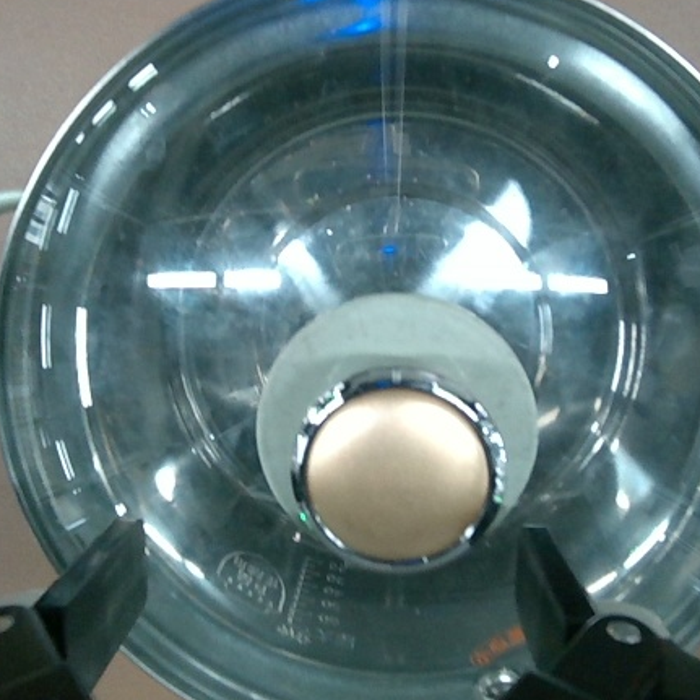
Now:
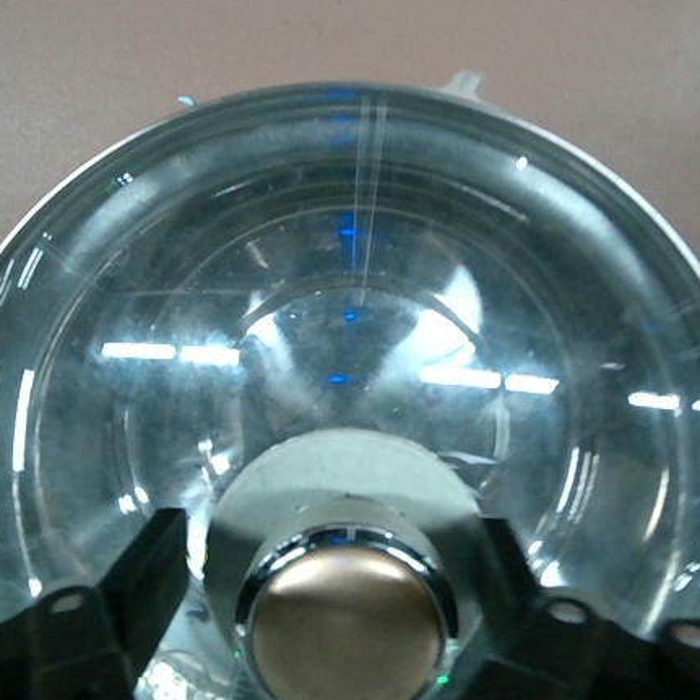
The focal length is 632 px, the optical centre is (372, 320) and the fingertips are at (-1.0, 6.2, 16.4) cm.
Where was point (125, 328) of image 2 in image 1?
[166, 259]
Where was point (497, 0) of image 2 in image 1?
out of view
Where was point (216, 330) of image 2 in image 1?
[255, 253]
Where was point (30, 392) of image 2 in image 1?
[85, 330]
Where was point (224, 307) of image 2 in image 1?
[261, 228]
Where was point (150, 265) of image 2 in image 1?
[182, 191]
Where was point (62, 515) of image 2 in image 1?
[134, 442]
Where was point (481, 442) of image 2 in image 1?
[526, 340]
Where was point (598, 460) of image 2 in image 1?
[645, 352]
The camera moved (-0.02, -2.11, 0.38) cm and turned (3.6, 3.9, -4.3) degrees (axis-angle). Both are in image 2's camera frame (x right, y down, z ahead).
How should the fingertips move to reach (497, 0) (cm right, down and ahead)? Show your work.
Same point in image 1: out of view, so can't triangulate
Estimated depth ≈ 29.7 cm
Right of the camera ≈ 6.0 cm
Down from the camera ≈ -15.2 cm
From the fingertips = (right, down, depth) - fingertips = (6.0, -15.2, 29.7) - (-1.0, 6.2, 16.4) = (7.0, -21.4, 13.3) cm
Between the fingers? no
